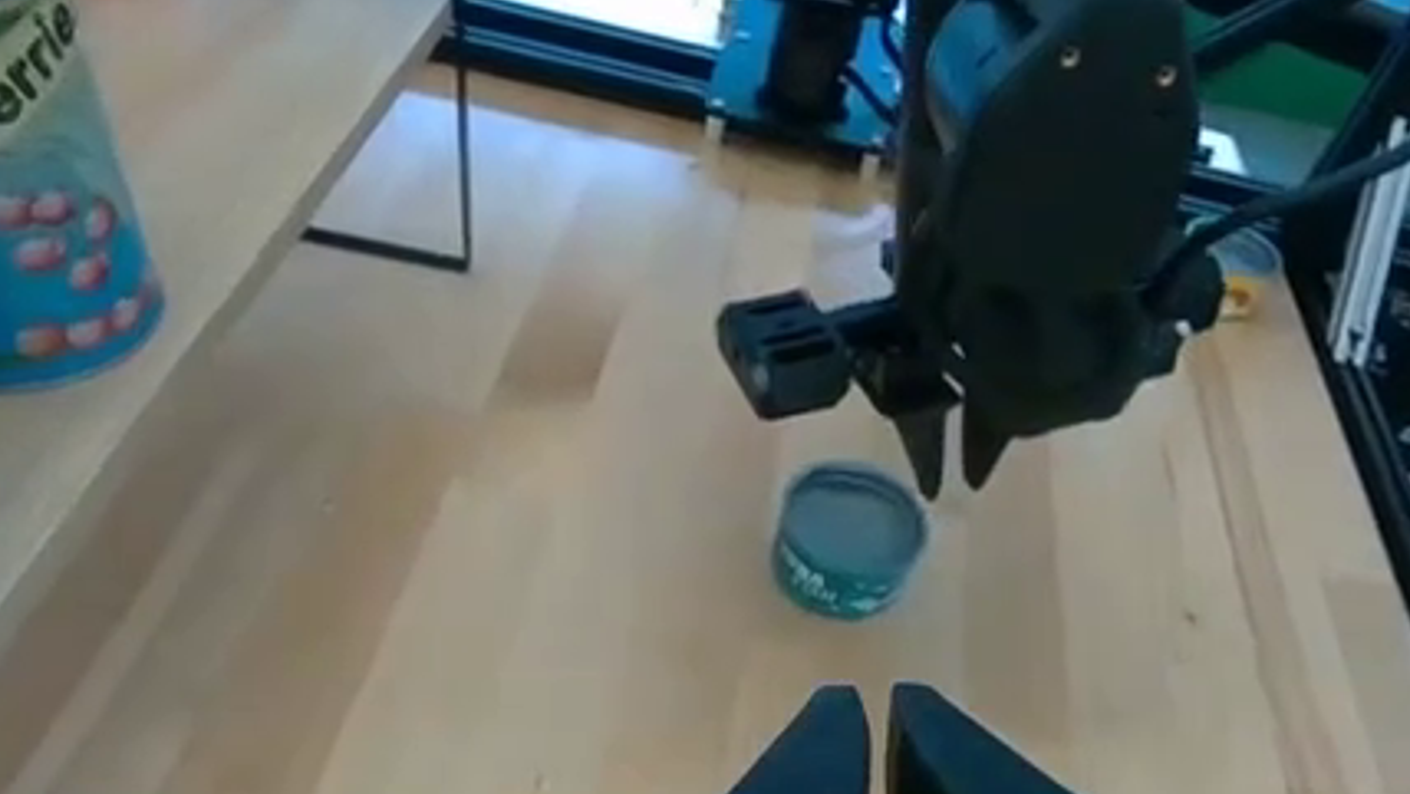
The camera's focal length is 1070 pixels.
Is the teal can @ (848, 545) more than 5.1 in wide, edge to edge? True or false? False.
